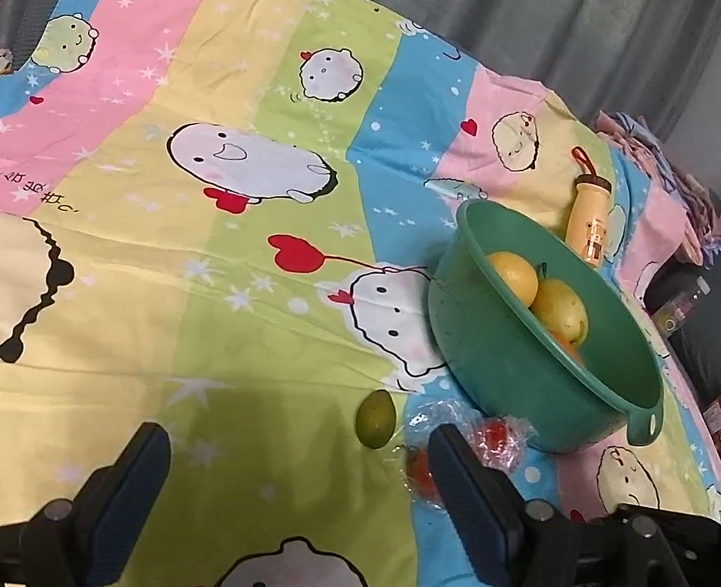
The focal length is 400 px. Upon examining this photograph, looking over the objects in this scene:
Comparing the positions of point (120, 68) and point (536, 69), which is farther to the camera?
point (536, 69)

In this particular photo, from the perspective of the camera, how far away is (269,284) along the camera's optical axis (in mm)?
239

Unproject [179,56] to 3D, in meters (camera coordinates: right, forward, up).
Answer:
(-0.201, 0.373, 0.287)

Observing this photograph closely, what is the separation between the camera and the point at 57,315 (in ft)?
0.508

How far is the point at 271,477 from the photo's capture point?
15.3cm

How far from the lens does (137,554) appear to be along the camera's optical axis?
0.342 feet

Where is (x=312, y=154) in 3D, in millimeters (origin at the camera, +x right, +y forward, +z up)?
(-49, 417, 153)

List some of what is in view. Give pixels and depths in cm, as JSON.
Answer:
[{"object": "green plastic basin", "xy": [528, 392], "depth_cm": 19.9}, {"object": "cream bottle", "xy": [589, 211], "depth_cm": 53.8}]

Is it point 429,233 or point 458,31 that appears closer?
point 429,233

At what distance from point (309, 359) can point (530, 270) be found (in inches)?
8.45

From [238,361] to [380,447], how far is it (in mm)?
84

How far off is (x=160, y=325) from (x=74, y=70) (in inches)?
15.63

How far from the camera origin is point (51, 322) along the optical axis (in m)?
0.151

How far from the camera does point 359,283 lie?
0.281m

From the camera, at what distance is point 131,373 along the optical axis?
0.156 metres

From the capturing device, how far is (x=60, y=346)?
0.476ft

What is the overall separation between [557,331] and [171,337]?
0.961 feet

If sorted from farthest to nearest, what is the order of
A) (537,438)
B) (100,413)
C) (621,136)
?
(621,136)
(537,438)
(100,413)
